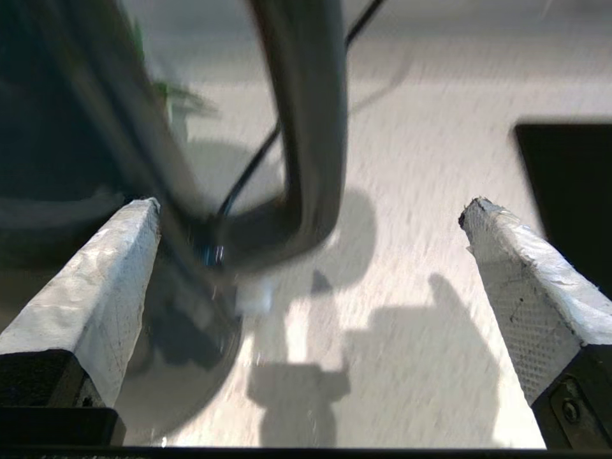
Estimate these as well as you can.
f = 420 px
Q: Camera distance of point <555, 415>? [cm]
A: It's roughly 9 centimetres from the lens.
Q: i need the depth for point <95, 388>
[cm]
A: 8 centimetres from the camera.
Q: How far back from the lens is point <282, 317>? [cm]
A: Roughly 27 centimetres from the viewpoint.
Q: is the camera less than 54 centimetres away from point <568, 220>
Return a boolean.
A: true
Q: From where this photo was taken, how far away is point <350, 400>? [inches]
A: It's 10 inches away.
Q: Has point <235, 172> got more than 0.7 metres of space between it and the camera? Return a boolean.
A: false
